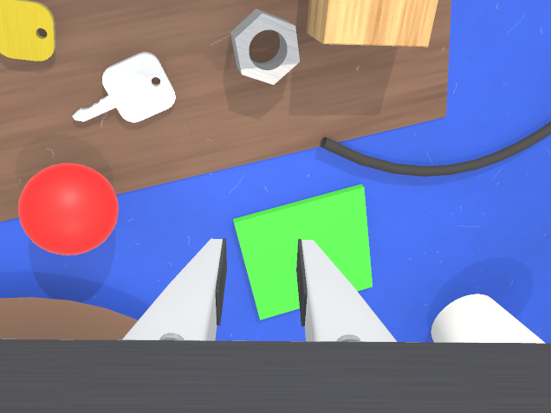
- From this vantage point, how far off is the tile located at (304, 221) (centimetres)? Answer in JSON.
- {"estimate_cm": 25.8}
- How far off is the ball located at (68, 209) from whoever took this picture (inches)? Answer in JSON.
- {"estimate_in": 7.4}
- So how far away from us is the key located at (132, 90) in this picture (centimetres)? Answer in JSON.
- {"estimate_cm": 20.3}
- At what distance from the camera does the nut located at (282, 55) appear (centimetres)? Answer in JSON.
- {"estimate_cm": 20.5}
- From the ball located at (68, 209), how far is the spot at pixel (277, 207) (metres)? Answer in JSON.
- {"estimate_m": 0.106}
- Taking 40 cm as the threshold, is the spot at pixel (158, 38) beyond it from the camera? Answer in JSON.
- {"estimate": false}
